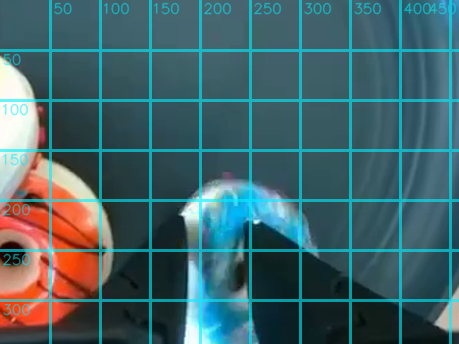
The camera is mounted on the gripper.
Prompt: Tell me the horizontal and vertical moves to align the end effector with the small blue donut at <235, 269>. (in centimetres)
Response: right 0.3 cm, then down 0.6 cm

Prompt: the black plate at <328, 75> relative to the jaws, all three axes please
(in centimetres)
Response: right 4.6 cm, then up 2.9 cm, then forward 7.3 cm

